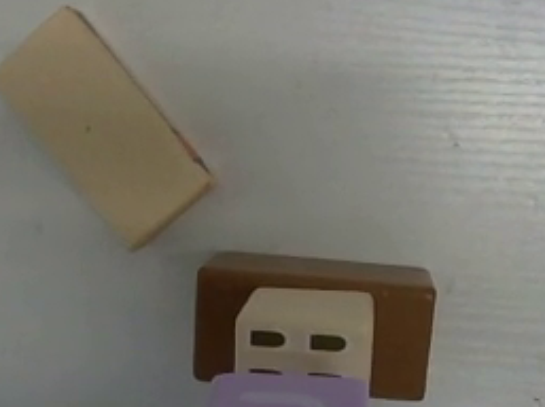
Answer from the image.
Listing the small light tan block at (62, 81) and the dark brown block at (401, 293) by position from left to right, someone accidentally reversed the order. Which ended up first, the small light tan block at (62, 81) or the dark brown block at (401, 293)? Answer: the dark brown block
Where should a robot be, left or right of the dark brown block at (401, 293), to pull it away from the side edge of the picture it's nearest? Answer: left
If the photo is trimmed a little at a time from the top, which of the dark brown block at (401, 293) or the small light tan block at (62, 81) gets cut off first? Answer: the small light tan block
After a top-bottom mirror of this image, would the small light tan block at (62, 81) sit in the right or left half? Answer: left
